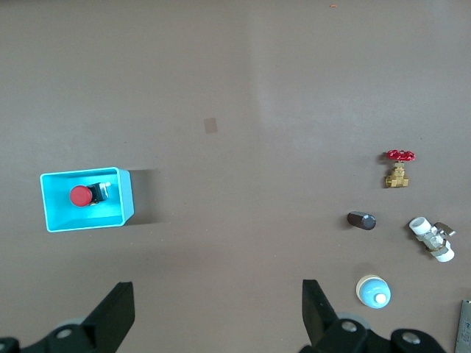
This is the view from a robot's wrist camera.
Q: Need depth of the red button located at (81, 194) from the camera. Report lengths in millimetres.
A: 505 millimetres
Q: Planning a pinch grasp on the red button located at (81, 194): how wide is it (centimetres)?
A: 3.9 centimetres
